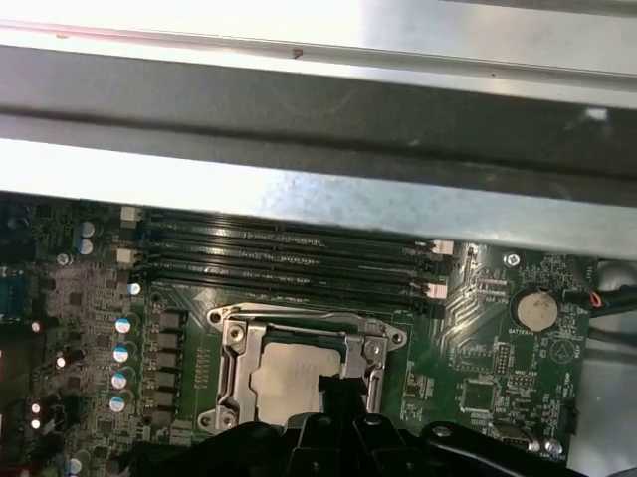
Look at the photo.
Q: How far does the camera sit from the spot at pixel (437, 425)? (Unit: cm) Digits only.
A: 11
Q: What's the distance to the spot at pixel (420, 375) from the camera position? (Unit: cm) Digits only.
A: 21
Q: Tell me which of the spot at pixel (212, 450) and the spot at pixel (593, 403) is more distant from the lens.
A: spot at pixel (593, 403)
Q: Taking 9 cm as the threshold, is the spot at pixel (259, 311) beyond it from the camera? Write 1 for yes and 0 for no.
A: 1
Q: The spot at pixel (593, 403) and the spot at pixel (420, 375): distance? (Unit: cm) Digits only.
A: 10
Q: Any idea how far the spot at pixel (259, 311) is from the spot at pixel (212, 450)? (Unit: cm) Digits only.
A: 11
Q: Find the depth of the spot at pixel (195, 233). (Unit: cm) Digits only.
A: 20
